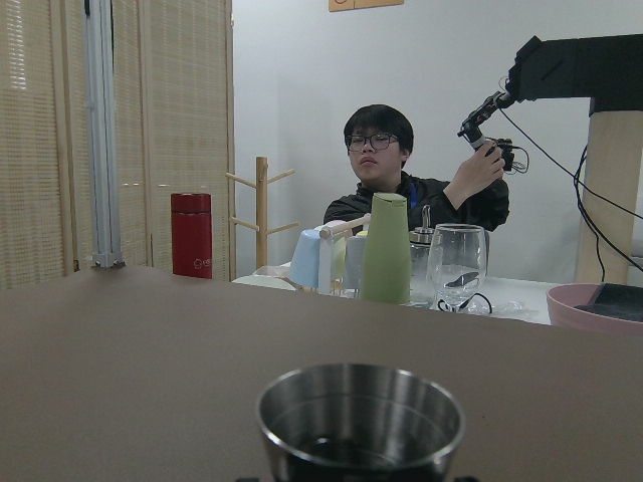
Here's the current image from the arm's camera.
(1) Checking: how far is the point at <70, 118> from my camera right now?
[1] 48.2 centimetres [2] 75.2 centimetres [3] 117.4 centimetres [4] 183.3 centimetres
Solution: 3
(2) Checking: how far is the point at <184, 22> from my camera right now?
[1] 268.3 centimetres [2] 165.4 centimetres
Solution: 2
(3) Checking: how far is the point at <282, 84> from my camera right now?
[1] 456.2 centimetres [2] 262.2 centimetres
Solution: 2
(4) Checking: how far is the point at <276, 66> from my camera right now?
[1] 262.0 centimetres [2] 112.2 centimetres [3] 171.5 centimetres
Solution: 1
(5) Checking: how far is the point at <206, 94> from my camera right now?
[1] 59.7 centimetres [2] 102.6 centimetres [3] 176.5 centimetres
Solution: 3
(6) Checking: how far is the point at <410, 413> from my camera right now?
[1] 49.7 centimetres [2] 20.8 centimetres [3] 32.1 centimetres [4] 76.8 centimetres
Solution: 2
